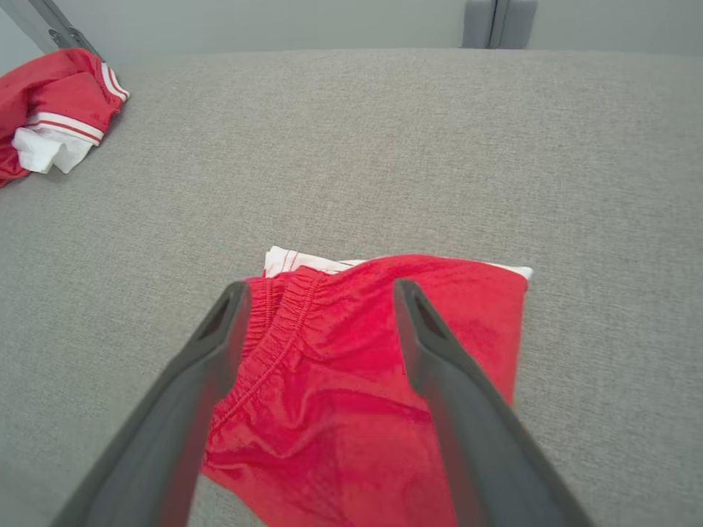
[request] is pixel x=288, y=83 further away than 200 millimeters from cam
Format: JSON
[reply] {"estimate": true}
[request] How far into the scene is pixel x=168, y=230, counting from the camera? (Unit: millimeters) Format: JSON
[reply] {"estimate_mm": 301}
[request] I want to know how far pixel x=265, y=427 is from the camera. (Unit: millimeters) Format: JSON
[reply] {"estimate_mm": 187}
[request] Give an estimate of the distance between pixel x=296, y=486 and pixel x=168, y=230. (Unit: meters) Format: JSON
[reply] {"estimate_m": 0.230}
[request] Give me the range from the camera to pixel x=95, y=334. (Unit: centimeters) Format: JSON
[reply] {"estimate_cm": 27.4}
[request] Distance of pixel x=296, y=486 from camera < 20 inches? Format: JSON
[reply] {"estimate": true}
